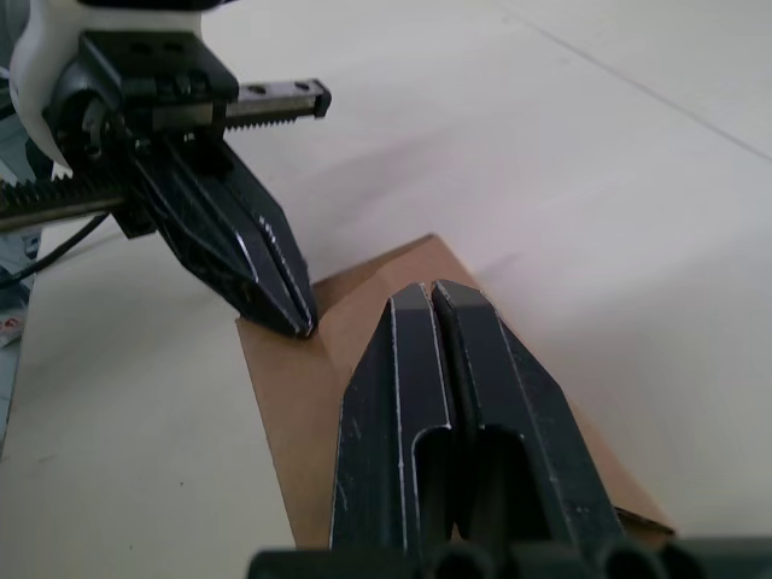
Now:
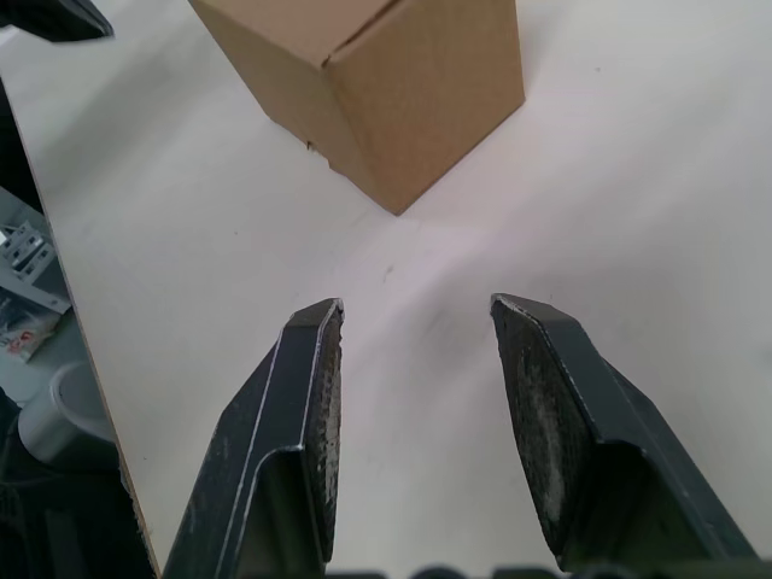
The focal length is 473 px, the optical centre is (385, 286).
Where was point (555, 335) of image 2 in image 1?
on the gripper
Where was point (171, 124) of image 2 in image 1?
[193, 318]
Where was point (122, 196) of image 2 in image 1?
[103, 395]
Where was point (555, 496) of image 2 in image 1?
on the gripper
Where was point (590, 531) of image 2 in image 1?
on the gripper
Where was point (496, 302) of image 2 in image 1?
on the gripper
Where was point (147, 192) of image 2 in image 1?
[132, 409]
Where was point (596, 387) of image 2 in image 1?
on the gripper
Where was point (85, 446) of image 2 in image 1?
out of view
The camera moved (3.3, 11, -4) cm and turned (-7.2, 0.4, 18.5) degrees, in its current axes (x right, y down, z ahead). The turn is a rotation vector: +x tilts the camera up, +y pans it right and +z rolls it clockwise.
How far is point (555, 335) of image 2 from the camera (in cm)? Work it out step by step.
Same point in image 1: it moves with the camera, so can't triangulate
Estimated depth ≈ 7.2 cm
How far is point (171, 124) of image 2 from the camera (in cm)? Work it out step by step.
Same point in image 1: (193, 318)
Lens distortion: small
Without the rotation = (193, 318) rotated by (7.2, -0.4, -18.5) degrees = (201, 319)
Disparity in y = 319 - 124 = 195 px
Pixels from centre = 319 - 286 = 33 px
Depth = (focal length × move down - pixels from centre × move ahead) / disparity = (473 × 11 - 33 × (-4)) / 195 = (5203 - (-132)) / 195 = 5335 / 195 = 27.4 cm
